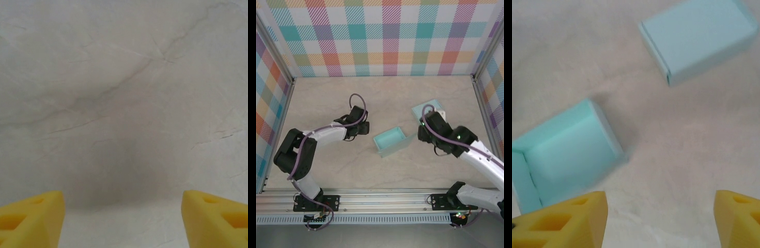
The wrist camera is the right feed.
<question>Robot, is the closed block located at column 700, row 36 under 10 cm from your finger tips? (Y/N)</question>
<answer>N</answer>
